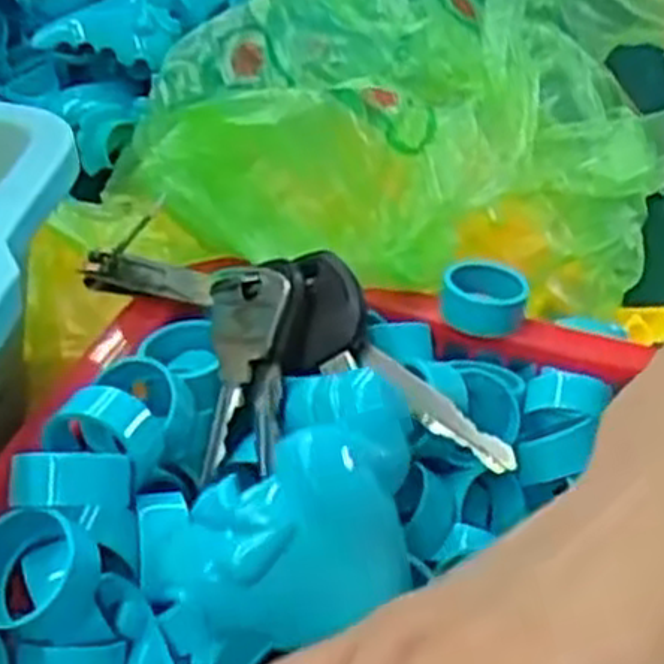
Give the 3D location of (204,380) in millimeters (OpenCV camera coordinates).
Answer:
(-32, 12, 271)

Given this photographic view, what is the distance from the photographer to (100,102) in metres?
0.447

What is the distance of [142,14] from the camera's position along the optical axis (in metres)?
0.445

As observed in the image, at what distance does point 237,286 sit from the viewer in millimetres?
272

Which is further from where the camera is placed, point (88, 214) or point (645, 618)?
point (88, 214)

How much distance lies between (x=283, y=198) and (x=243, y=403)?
7.2cm

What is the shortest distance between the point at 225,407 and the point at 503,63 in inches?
7.58

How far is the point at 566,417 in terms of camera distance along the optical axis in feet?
0.908

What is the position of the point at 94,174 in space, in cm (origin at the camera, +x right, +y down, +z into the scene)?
(-9.6, -6.4, 43.9)

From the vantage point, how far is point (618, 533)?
0.194 meters

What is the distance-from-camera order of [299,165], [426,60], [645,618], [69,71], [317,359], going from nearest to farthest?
[645,618] → [317,359] → [299,165] → [426,60] → [69,71]

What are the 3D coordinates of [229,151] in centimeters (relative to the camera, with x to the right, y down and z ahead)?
(-2.9, -5.2, 30.7)

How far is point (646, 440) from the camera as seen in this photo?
21.6 cm

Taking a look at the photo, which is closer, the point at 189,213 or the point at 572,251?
the point at 189,213

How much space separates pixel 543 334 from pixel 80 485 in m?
0.138

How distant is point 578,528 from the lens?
0.649ft

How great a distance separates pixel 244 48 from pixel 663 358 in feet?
0.705

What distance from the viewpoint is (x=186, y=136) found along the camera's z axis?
30.2 cm

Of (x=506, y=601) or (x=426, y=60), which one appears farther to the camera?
(x=426, y=60)

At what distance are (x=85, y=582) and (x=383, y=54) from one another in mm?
243

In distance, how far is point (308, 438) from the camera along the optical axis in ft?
0.728

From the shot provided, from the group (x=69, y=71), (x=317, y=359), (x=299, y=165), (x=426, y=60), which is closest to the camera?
(x=317, y=359)
